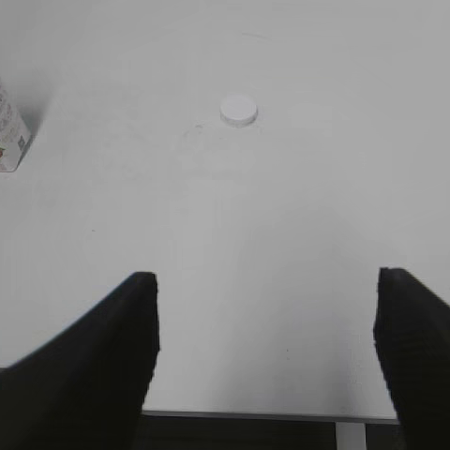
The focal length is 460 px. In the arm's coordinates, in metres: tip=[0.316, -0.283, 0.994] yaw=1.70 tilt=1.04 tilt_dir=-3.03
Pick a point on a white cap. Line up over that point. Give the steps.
White cap: pixel (237, 108)
Going straight down, the gripper lands at: (251, 443)
Error right in the image ≈ -0.017 m
Error up in the image ≈ 0.302 m
Image right, in the arm's axes = (cos(yaw), sin(yaw)) = (cos(1.70), sin(1.70)) = (-0.129, 0.992)
Image up, in the arm's axes = (-sin(yaw), cos(yaw)) = (-0.992, -0.129)
Move = error right * image right + error up * image up = -0.017 * (-0.129, 0.992) + 0.302 * (-0.992, -0.129) = (-0.297, -0.056) m
Goal = tip + move = (0.316, -0.283) + (-0.297, -0.056) = (0.019, -0.339) m
Distance to move = sqrt((-0.297)^2 + (-0.056)^2) = 0.302 m
Lined up before the move (within 0.02 m)? 0.302 >= 0.02, so no
